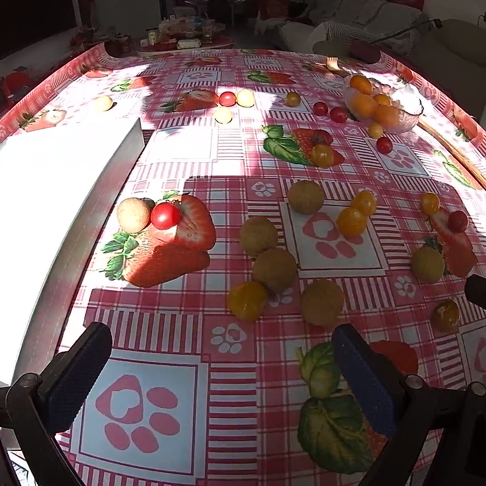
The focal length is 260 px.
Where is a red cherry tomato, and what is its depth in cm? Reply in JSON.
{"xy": [165, 216], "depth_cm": 17.7}
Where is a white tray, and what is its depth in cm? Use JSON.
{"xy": [4, 234], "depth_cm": 18.2}
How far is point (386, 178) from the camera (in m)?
0.221
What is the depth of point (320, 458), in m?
0.095
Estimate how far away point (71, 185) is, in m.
0.212
